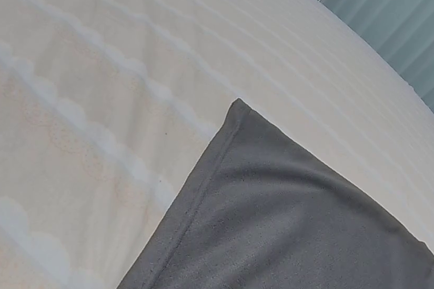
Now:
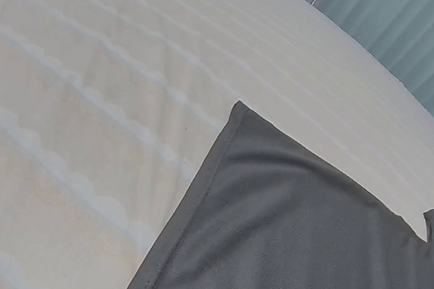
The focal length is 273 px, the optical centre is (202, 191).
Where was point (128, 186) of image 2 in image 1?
[75, 217]
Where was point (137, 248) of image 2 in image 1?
out of view
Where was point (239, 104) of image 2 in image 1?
[238, 103]
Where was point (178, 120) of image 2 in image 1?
[157, 122]
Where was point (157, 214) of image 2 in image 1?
[115, 258]
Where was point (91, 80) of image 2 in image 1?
[46, 69]
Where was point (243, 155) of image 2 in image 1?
[242, 166]
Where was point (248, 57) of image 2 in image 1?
[251, 48]
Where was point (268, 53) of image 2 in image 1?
[274, 45]
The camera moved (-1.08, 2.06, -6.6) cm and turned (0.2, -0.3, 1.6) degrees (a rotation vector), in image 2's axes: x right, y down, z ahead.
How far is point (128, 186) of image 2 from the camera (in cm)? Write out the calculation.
Match in image 1: (75, 217)
Lens distortion: too large to triangulate
Depth ≈ 20.9 cm
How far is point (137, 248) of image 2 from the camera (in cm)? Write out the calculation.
Match in image 1: out of view, so can't triangulate
Depth ≈ 18.8 cm
